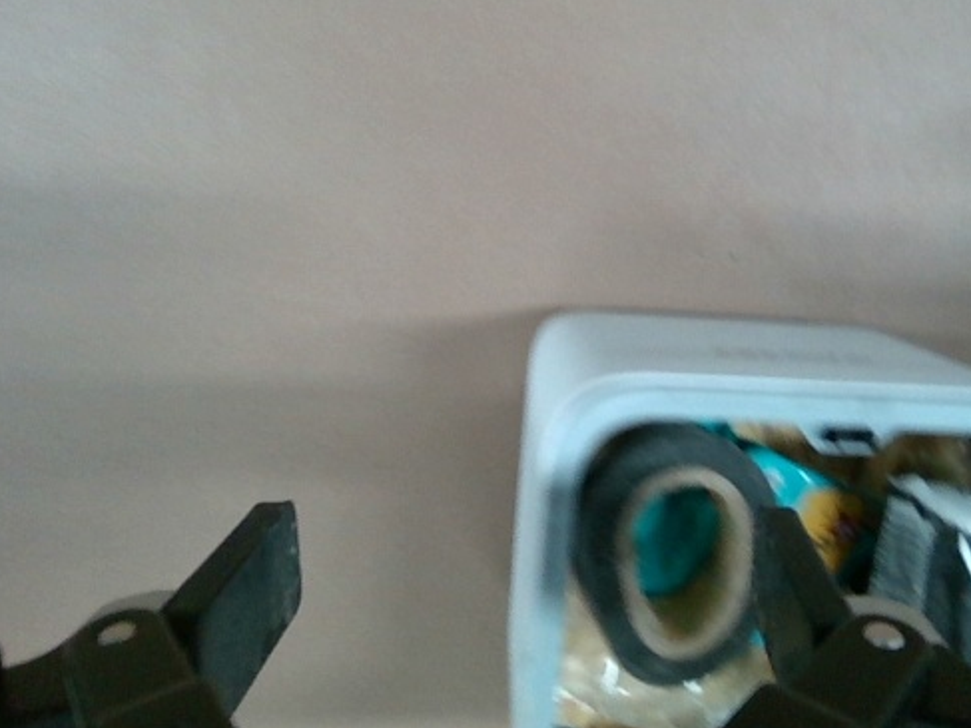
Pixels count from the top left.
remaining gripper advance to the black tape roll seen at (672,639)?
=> Something like 2.1 cm.
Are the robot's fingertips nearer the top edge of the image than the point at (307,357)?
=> No.
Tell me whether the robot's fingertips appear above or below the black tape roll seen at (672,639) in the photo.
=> In the photo, the robot's fingertips are above the black tape roll seen at (672,639).
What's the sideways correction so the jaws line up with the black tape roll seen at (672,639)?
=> It's 3.4 cm right.
